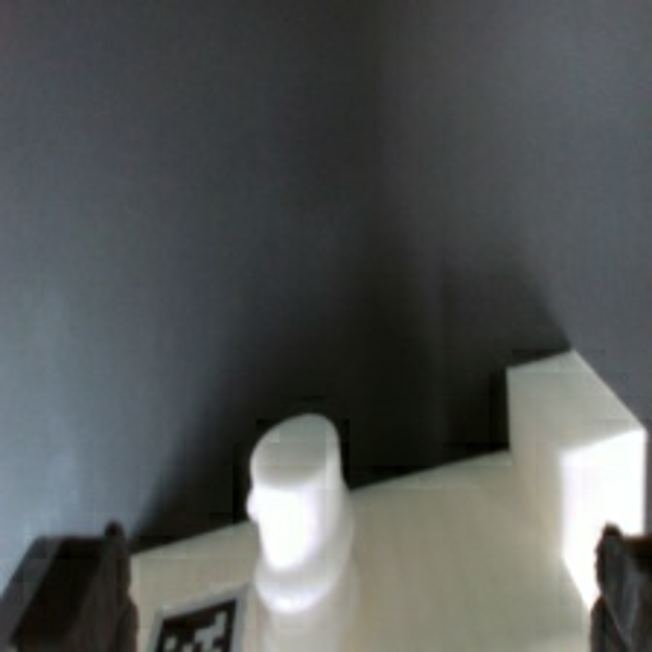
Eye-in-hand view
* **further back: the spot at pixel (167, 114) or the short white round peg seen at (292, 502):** The spot at pixel (167, 114).
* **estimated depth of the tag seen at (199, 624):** 0.117 m.
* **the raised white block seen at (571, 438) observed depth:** 0.111 m.
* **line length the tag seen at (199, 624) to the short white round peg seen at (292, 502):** 0.039 m.
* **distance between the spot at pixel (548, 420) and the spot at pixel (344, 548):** 0.057 m.
